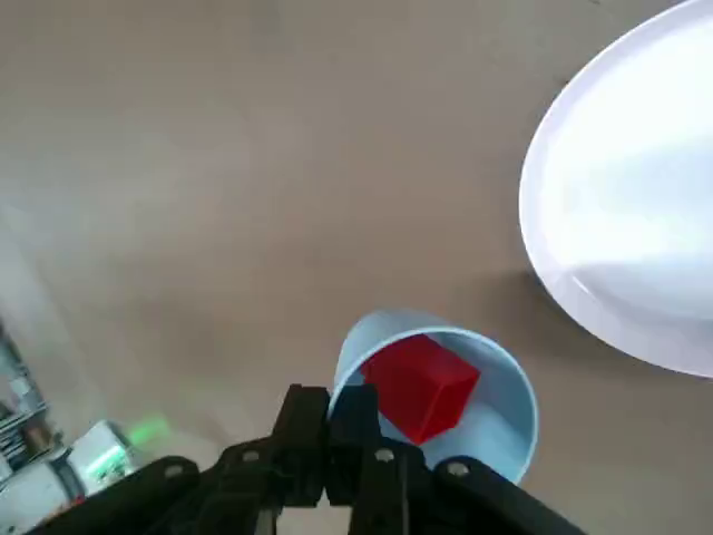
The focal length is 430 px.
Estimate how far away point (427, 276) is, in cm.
33.5
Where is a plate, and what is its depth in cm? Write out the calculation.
Location: (617, 183)
Endpoints: (616, 41), (616, 347)
Size in pixels = 347 − 41 = 306 px
Real size ≈ 16.0 cm
Distance = focal length × real size / size in pixels = 430 × 16.0 / 306 = 22.5 cm
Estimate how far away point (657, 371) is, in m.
0.259
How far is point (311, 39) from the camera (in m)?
0.316
